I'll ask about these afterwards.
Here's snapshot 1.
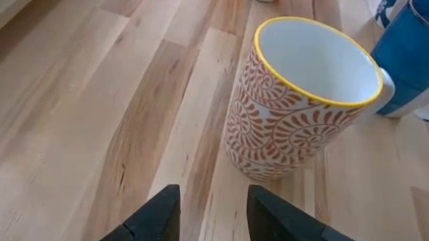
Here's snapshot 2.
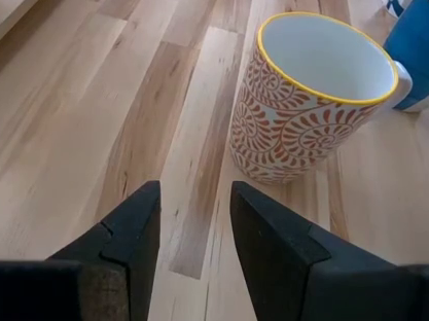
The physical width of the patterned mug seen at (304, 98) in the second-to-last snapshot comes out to 4.6 inches.
